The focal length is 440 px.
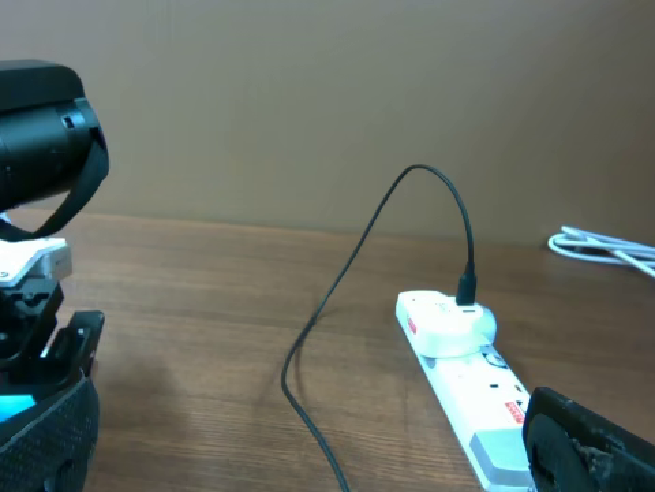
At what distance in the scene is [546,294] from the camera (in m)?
0.530

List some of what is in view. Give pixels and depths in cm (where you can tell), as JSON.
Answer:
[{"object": "cable", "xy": [325, 301]}, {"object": "socket", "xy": [479, 402], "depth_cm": 32.2}]

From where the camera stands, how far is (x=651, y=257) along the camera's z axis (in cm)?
63.9

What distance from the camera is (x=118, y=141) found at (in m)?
0.606

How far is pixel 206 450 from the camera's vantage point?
295mm

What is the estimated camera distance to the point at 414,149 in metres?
0.610

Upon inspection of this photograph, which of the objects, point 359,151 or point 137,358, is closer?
point 137,358

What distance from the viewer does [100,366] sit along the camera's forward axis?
35.6cm

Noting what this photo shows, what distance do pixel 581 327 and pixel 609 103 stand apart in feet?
1.015

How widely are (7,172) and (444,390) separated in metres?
0.317

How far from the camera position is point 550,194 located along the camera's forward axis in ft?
2.091

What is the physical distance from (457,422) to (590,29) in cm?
50.4

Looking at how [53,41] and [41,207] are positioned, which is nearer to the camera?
[53,41]

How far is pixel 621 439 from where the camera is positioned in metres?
0.070

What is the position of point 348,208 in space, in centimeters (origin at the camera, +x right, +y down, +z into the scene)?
(3.0, -5.5, 64.6)

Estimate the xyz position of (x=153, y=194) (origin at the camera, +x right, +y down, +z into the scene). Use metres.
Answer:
(-0.255, -0.075, 0.638)

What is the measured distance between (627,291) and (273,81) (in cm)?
51.3

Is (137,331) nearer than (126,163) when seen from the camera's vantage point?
Yes
